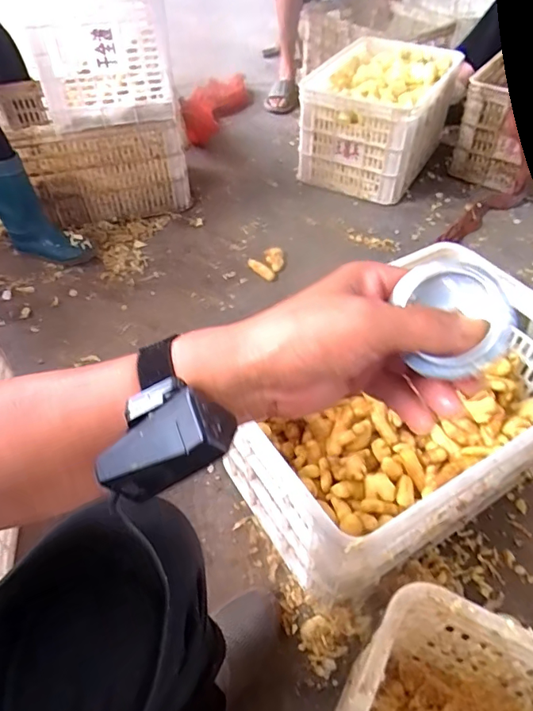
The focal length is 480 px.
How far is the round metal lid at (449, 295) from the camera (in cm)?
24.5
